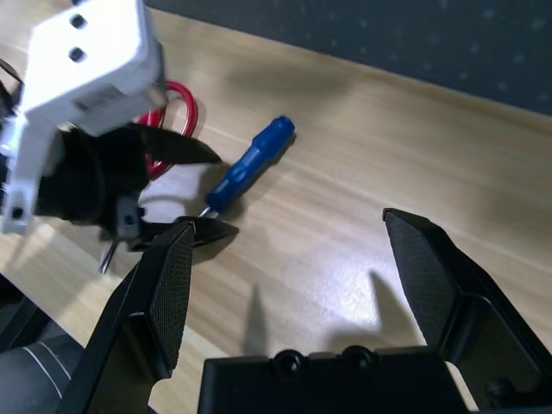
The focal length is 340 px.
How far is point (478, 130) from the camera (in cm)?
23.8
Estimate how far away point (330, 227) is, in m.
0.24
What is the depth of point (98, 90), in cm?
12.9
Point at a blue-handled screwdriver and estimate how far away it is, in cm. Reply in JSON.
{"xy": [265, 148], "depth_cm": 25.0}
